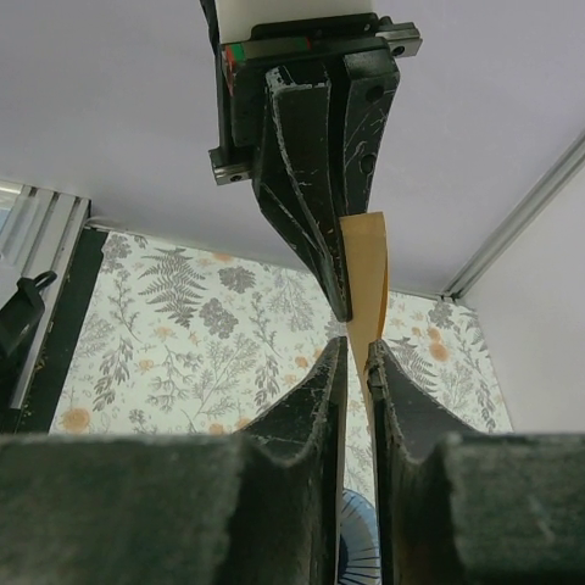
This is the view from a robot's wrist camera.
Prompt: Depth to the blue ribbed bowl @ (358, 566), please. Answer in centimetres. Digits only.
Response: 42.8

